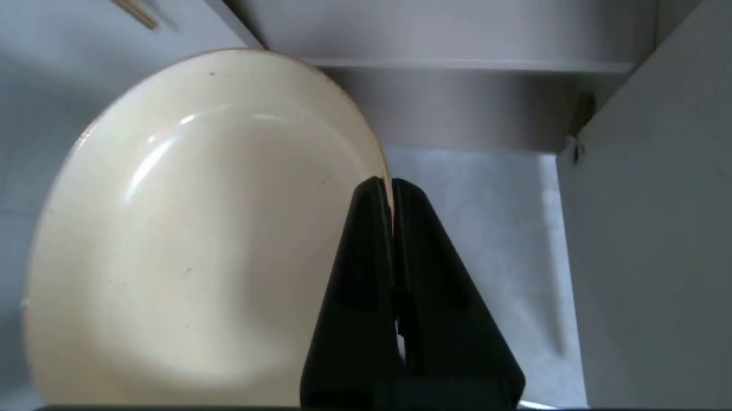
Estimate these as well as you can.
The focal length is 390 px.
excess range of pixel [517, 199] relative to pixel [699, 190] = 469 millimeters
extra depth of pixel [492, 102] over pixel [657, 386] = 314 millimeters
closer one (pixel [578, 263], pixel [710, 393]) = Pixel [710, 393]
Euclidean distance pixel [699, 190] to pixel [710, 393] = 161 millimeters
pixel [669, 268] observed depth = 347 millimeters
